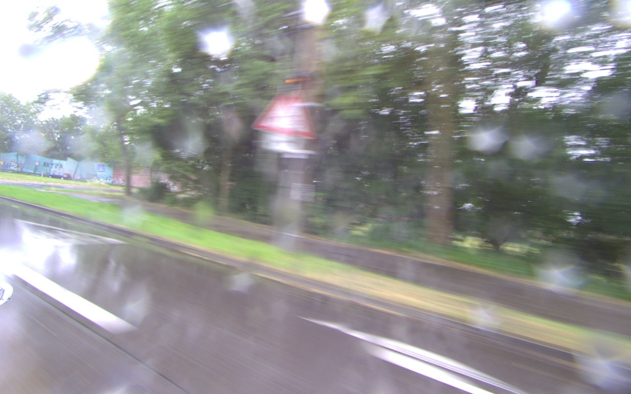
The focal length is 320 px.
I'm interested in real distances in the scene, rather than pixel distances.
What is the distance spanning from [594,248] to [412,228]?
29.8 ft

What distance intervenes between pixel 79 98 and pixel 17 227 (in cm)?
2081

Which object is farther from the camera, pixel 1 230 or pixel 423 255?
pixel 423 255

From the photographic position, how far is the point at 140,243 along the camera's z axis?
29.4 feet

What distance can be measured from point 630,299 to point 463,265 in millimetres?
3785

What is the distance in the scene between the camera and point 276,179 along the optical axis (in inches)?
613

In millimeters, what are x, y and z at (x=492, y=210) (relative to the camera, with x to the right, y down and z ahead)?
(7402, 182, 13694)

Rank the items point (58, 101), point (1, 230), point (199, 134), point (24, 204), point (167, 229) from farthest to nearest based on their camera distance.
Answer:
point (58, 101) → point (199, 134) → point (24, 204) → point (167, 229) → point (1, 230)

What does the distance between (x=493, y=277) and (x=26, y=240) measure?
11633 millimetres

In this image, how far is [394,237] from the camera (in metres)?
12.3

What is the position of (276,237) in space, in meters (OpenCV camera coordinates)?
(-1.63, 1.22, 12.95)

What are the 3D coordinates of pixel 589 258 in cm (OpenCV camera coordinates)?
(1166, 218, 1387)

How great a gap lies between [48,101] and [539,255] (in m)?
30.7

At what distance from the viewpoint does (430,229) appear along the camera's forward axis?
469 inches

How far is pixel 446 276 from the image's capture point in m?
8.71

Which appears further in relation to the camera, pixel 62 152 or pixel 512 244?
pixel 62 152

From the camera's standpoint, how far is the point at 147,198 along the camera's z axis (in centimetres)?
2390

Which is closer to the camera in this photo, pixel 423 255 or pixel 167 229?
pixel 167 229

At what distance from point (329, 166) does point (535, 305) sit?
9110mm

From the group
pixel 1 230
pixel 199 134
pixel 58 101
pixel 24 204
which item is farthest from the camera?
pixel 58 101

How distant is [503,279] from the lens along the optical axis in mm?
9158

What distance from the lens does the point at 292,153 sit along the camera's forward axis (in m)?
8.16

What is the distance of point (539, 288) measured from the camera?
8516mm
